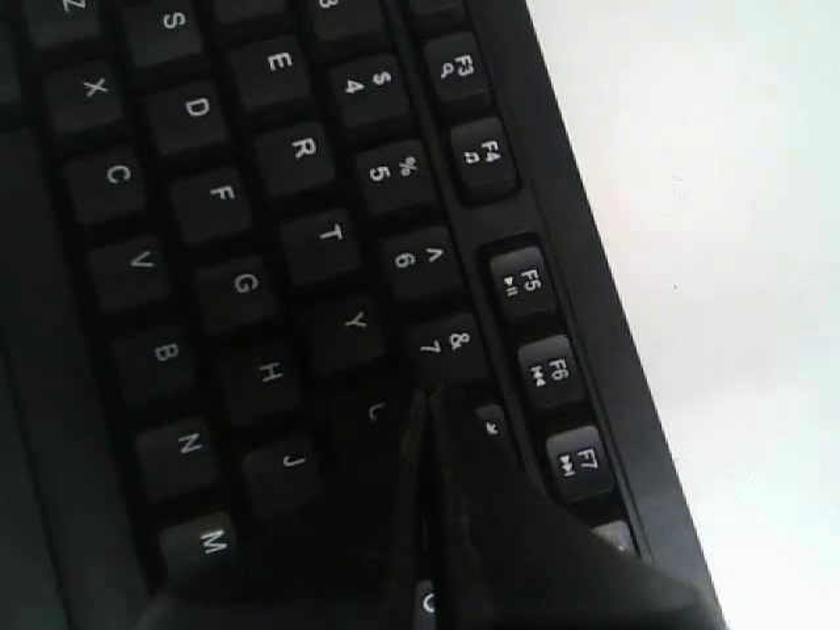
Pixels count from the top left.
**Question:** Please say distance from gripper finger tip until the keyboard at pixel (286, 189). [millimeters] Format: JSON
**Answer:** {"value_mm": 62}

